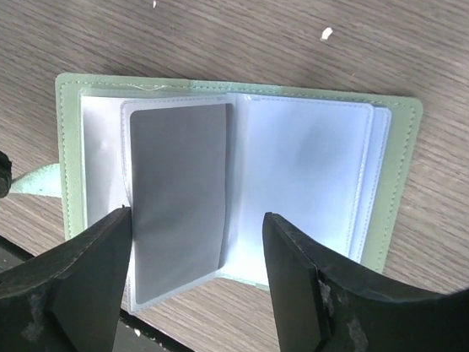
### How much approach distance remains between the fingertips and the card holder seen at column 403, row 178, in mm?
22 mm.

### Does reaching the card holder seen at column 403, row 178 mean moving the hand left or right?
Right.

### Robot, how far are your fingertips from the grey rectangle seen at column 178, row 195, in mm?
15 mm.

